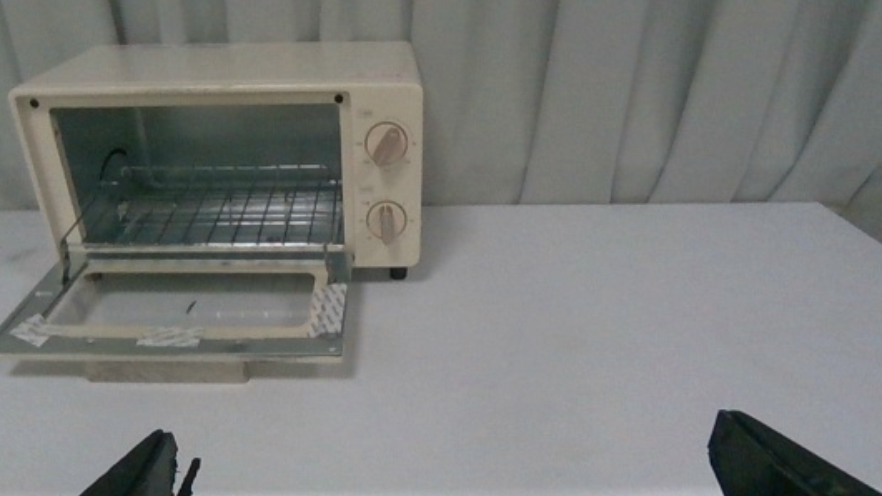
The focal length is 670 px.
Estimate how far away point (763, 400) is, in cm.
50.8
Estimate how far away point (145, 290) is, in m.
0.632
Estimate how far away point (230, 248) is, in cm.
62.6
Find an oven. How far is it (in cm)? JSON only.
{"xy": [217, 182], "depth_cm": 77.2}
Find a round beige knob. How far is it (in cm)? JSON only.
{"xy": [386, 140], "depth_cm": 59.2}
